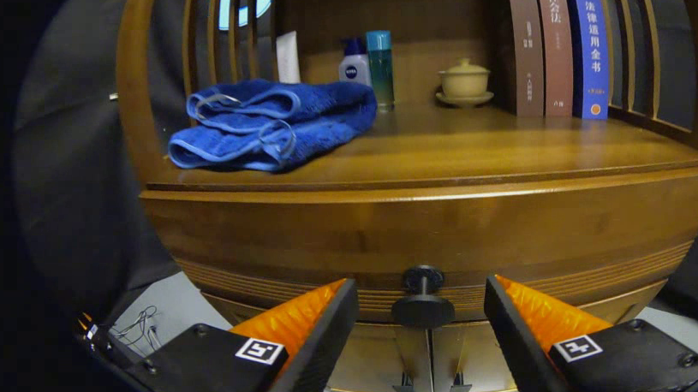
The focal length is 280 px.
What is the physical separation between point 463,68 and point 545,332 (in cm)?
38.5

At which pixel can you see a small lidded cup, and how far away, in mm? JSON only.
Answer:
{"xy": [464, 81], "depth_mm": 328}

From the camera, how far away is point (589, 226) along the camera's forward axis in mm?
121

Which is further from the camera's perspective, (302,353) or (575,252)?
(575,252)

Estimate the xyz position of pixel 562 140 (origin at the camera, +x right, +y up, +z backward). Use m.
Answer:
(0.170, 0.050, -0.175)

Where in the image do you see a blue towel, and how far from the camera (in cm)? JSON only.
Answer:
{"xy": [269, 124], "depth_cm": 22.2}

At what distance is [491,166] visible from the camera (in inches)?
6.02

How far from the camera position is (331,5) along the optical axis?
1.327 ft

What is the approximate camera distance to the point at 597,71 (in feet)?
0.635

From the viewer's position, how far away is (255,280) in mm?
217

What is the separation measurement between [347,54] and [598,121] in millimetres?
390

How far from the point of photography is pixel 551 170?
5.14 inches

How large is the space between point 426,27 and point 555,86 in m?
0.261

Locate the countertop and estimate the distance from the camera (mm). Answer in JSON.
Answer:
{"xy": [483, 151], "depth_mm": 179}

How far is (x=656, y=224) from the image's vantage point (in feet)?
0.339

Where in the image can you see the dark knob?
(423, 297)

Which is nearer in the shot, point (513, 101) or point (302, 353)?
point (302, 353)

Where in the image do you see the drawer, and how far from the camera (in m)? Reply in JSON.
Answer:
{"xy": [432, 238], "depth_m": 0.151}

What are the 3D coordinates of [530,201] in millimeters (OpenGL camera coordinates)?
(94, -5, -125)

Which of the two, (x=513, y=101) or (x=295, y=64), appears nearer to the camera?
(x=513, y=101)

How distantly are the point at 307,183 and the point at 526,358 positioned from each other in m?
0.156

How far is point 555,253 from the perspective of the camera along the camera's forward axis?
0.446ft
